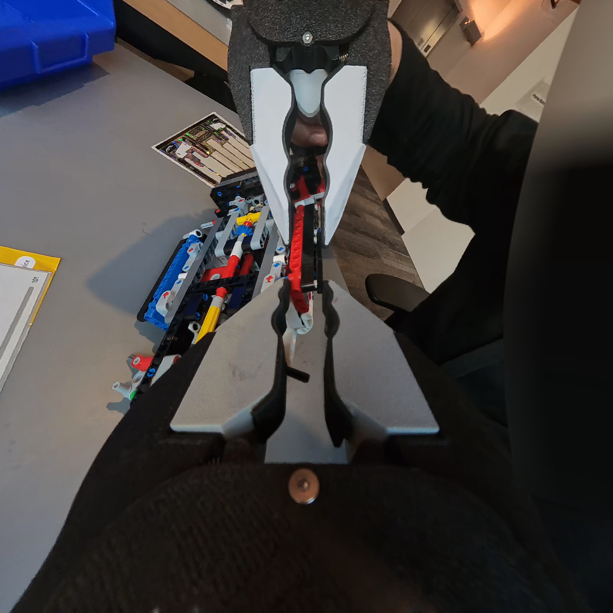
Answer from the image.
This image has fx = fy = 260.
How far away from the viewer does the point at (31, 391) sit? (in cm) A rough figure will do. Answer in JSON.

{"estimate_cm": 14}

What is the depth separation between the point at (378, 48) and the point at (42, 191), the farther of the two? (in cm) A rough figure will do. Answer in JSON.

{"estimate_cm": 6}

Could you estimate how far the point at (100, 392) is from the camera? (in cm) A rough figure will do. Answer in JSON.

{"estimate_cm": 16}

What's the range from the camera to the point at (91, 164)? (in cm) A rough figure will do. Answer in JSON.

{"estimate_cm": 24}

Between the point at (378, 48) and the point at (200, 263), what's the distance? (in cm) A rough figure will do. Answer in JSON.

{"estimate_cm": 18}

